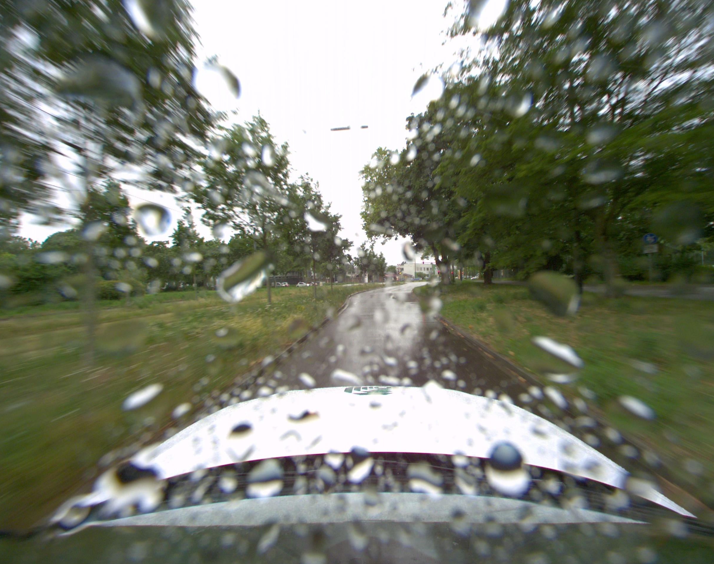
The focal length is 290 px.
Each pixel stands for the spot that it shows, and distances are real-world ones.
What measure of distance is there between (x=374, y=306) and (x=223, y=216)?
9.18 metres

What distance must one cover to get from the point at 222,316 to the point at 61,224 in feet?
12.7

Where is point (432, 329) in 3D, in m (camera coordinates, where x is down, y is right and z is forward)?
(1.41, 2.27, 8.57)

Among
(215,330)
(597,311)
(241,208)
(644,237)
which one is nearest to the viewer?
(215,330)

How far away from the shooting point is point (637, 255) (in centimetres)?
1715

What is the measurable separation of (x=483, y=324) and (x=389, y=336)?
2.79 meters

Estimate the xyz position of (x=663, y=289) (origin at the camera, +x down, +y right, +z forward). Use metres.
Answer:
(0.30, 12.87, 11.72)

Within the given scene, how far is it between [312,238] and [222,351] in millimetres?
13337

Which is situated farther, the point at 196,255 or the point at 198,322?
the point at 196,255

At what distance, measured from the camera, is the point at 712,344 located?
410 centimetres

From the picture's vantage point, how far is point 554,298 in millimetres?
10200

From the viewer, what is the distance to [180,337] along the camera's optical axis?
599 centimetres

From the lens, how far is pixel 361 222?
29862 mm

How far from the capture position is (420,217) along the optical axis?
19.0 metres

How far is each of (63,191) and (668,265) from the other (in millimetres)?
23506

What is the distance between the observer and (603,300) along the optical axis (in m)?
8.36

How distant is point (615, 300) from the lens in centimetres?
690

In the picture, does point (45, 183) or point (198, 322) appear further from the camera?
point (198, 322)

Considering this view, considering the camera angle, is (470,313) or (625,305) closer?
(625,305)

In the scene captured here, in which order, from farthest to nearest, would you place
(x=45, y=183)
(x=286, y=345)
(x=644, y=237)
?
(x=644, y=237) → (x=286, y=345) → (x=45, y=183)

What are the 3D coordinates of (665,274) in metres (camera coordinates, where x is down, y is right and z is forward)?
(-0.41, 16.85, 15.25)

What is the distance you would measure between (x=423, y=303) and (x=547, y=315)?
9.26m

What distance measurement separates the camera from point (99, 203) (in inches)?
166
